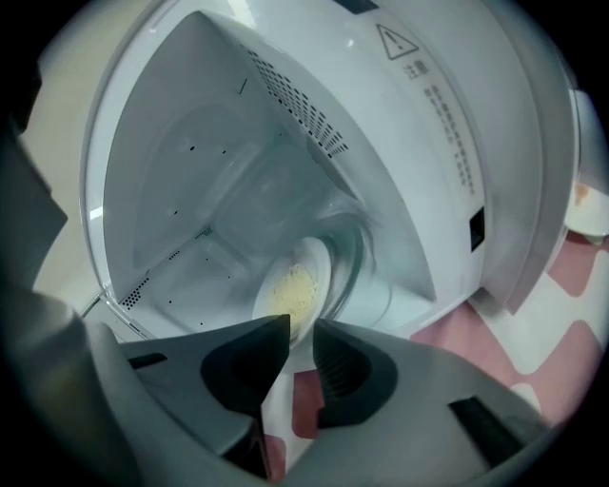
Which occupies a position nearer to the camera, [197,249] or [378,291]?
[378,291]

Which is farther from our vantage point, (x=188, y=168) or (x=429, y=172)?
(x=188, y=168)

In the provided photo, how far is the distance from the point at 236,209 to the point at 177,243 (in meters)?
0.136

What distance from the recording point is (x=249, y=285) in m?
0.298

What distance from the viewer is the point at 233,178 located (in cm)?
23.2

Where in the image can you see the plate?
(294, 291)

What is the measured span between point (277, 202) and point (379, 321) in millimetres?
262

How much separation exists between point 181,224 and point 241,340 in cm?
23.4

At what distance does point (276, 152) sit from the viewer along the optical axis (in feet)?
0.771

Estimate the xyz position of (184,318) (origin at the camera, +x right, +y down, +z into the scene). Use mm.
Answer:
(-194, 122, 176)

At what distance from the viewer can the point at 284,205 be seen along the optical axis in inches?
11.30

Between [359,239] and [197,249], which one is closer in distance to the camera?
[359,239]

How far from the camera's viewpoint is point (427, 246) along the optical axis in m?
0.044

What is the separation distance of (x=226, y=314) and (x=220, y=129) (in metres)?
0.289

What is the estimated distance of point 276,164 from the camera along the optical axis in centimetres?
24.7

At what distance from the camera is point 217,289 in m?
0.262

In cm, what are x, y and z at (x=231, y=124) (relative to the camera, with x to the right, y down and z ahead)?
(-7.9, -12.8, 12.0)

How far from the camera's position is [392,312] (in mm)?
82
